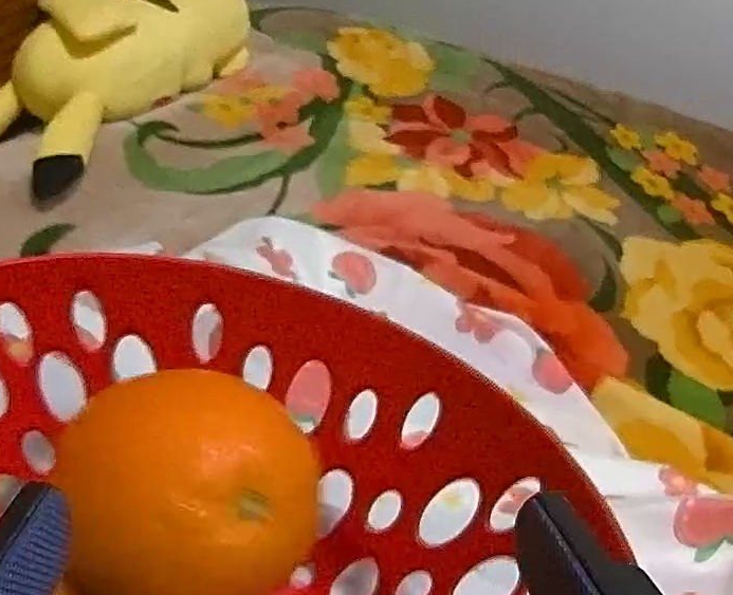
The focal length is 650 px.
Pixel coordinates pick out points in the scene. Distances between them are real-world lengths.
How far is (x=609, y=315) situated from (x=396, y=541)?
0.605 m

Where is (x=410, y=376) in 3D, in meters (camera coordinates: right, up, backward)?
(0.014, -0.025, -0.203)

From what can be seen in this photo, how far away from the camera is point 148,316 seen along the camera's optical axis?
8.47 inches

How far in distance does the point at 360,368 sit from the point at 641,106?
1.100 metres

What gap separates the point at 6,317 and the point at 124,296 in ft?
0.144

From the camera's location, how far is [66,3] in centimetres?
77.5

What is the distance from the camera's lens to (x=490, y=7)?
1.808 m

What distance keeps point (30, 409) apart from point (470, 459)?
15.0 cm

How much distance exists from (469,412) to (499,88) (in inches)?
40.03

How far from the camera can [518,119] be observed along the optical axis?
103.8 centimetres

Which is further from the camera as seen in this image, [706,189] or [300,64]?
[300,64]

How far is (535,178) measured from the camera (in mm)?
928

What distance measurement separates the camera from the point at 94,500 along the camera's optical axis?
0.153m

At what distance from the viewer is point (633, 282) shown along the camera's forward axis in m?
0.785

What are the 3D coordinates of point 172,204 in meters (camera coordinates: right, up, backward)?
(-0.243, 0.119, -0.793)

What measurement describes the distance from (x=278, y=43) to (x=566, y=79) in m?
0.535

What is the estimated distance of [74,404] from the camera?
0.701 ft

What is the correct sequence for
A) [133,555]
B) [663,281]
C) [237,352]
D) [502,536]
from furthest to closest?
[663,281] > [237,352] > [502,536] > [133,555]

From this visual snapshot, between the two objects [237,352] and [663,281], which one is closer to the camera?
[237,352]

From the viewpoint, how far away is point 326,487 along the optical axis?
0.731 feet

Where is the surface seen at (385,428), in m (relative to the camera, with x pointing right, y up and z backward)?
(0.007, -0.042, -0.209)

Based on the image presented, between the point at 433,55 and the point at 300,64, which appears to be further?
the point at 433,55

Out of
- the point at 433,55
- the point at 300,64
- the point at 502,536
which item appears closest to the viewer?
the point at 502,536
